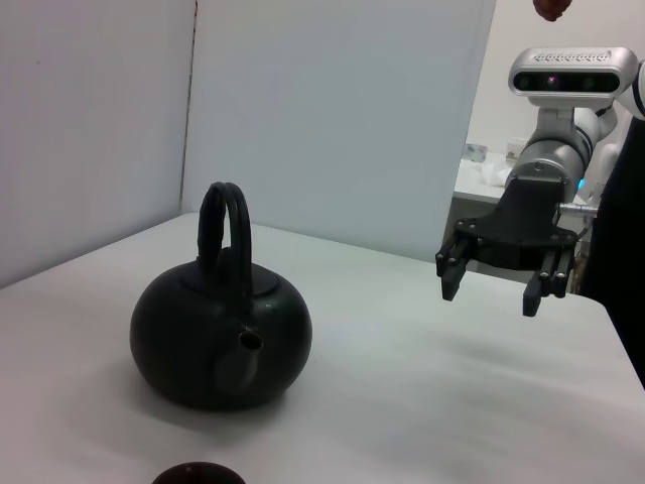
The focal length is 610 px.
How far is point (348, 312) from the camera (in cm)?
65.8
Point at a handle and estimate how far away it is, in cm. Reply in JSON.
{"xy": [223, 197], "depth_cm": 43.2}
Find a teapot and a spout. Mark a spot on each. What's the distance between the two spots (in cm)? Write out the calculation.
Teapot: at (220, 328), depth: about 41.1 cm
Spout: at (236, 368), depth: about 41.1 cm
Offset in the image plane: about 2.9 cm
Depth offset = 41.1 - 41.1 = 0.0 cm
Distance = sqrt(offset in the image plane^2 + depth offset^2) = sqrt(2.9^2 + 0.0^2) = 2.9 cm
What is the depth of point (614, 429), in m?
0.50
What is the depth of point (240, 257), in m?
0.42
